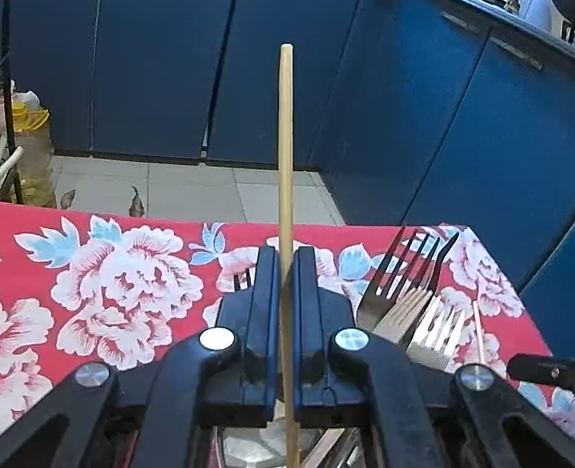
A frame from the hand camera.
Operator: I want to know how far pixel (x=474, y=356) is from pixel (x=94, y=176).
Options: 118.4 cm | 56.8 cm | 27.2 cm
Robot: 118.4 cm
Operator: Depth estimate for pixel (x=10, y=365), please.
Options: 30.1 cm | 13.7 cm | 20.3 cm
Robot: 20.3 cm
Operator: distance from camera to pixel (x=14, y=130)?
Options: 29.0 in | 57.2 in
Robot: 29.0 in
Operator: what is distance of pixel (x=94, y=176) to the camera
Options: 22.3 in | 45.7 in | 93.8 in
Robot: 45.7 in
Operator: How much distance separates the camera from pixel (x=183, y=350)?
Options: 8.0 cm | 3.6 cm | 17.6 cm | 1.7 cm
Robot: 8.0 cm
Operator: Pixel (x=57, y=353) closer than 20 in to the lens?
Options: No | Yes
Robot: Yes
